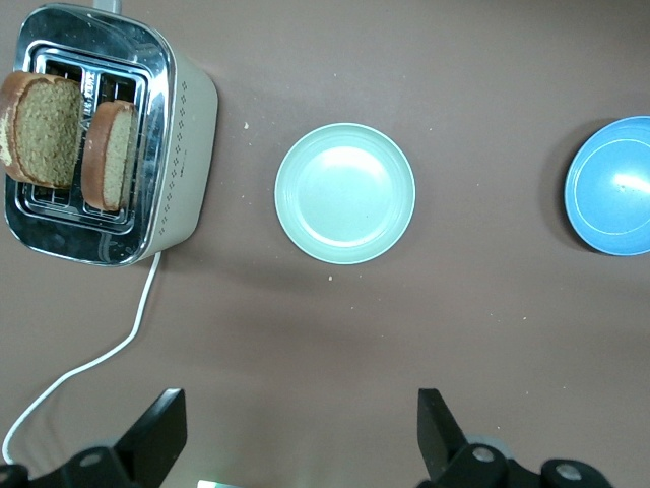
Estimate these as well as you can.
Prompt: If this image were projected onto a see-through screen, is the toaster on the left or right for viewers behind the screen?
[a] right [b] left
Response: [a] right

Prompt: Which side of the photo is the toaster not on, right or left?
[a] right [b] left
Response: [a] right

